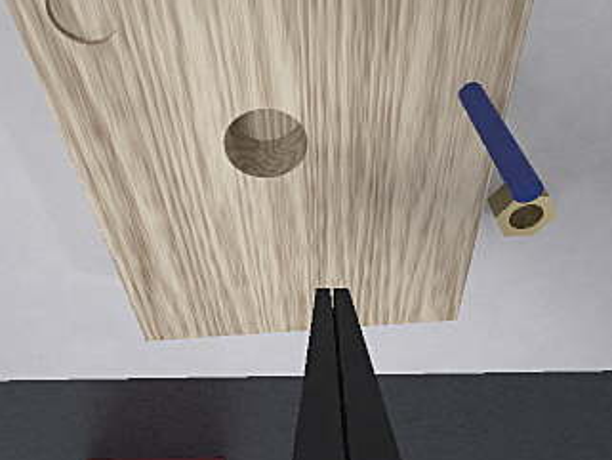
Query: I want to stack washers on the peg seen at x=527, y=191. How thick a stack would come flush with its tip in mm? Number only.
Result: 52
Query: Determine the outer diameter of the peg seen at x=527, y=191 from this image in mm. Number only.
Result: 8
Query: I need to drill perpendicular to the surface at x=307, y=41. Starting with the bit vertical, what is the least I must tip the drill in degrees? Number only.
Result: 0
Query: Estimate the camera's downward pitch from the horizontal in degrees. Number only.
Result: 46
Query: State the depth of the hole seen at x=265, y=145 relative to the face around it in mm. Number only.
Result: 25
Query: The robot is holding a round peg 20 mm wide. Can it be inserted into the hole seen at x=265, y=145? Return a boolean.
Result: true
